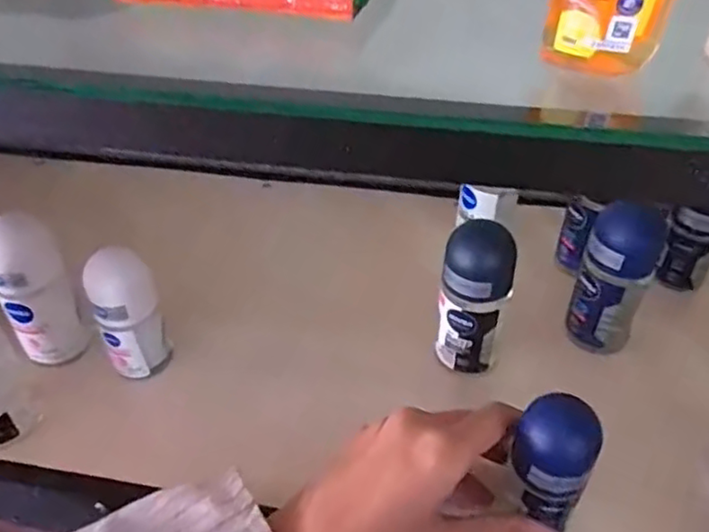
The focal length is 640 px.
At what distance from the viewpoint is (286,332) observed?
71.4 centimetres

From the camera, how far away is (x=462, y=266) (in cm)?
34.7

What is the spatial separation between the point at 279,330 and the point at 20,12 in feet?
1.546

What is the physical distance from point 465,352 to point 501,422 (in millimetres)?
80

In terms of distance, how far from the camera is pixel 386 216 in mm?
712

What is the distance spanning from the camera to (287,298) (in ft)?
2.310

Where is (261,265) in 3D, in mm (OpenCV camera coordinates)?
(-99, -1, 678)

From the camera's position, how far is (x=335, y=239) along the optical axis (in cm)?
70.5

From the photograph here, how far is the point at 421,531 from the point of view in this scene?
0.897ft

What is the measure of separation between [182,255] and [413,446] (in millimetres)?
410

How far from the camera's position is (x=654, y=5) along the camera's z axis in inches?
7.51

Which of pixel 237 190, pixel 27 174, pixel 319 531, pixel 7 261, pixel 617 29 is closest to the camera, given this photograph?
pixel 617 29

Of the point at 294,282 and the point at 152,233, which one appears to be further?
the point at 294,282

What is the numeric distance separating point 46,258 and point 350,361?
436mm

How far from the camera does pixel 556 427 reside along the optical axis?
0.284m

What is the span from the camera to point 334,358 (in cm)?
73.7

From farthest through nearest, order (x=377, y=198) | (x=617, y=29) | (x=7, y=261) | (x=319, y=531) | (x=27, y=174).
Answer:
1. (x=377, y=198)
2. (x=27, y=174)
3. (x=7, y=261)
4. (x=319, y=531)
5. (x=617, y=29)

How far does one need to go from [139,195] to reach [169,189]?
28 millimetres

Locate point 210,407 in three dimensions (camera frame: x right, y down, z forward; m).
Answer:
(-0.155, 0.152, 0.699)

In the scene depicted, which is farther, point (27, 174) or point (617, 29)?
point (27, 174)

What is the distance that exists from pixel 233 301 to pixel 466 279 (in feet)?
1.253

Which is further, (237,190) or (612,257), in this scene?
(237,190)

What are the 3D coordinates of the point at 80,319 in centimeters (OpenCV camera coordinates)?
(-17.1, 3.3, 40.2)
